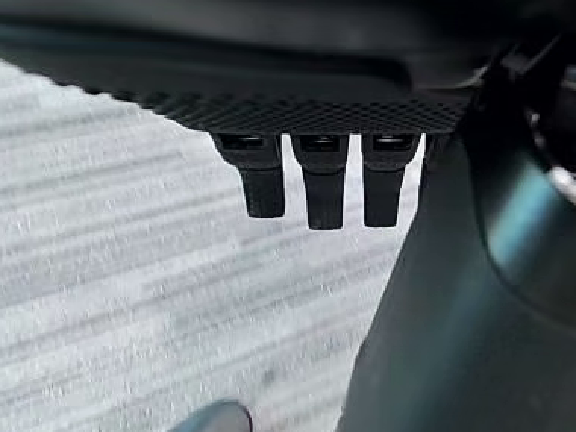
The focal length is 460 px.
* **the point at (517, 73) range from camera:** 5.8 centimeters.
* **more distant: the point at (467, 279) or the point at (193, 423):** The point at (193, 423).
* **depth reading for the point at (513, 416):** 6.1 centimeters.
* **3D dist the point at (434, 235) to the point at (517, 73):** 2.6 centimeters.
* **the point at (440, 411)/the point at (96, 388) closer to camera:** The point at (440, 411).
